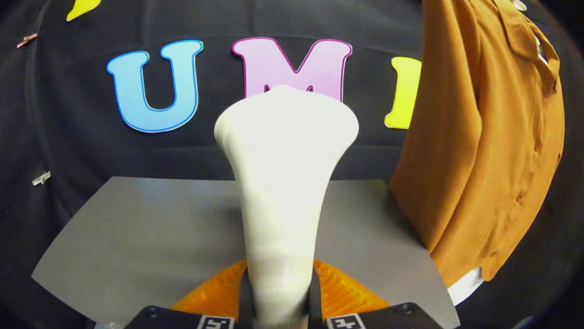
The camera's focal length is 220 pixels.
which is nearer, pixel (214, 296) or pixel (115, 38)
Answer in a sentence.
In the comparison between pixel (214, 296) and pixel (115, 38), the closer to the camera is pixel (214, 296).
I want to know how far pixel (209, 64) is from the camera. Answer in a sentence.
Pixel (209, 64) is at a depth of 56.4 centimetres.
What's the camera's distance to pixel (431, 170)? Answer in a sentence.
The camera is separated from pixel (431, 170) by 21.4 centimetres.
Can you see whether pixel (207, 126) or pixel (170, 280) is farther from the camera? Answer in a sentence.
Of pixel (207, 126) and pixel (170, 280), the one sitting further away is pixel (207, 126).
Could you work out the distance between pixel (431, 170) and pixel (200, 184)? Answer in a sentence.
The segment joining pixel (431, 170) and pixel (200, 184) has a length of 32.7 centimetres.
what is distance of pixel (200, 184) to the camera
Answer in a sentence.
From the viewpoint of this photo, pixel (200, 184) is 33.9 centimetres away.
